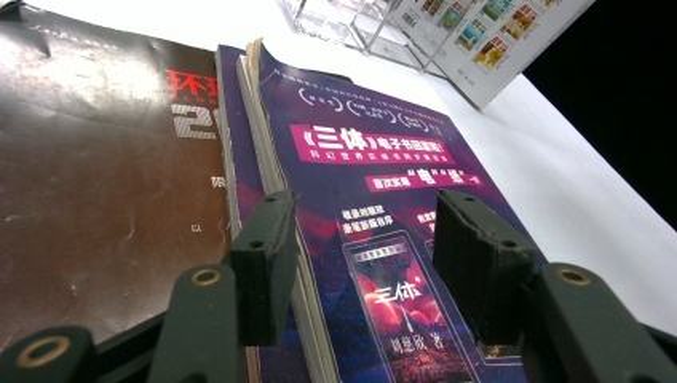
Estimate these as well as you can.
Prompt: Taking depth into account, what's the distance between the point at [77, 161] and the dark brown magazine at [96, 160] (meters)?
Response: 0.006

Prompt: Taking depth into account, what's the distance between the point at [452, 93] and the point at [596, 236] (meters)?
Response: 0.202

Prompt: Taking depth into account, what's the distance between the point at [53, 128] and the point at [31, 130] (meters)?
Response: 0.006

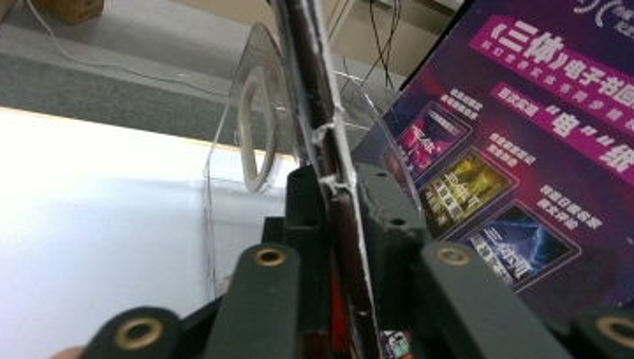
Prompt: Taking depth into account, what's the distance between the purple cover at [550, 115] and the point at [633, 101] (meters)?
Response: 0.036

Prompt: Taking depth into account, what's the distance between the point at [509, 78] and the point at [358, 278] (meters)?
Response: 0.209

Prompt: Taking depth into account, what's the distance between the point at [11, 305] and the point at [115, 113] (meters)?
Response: 1.235

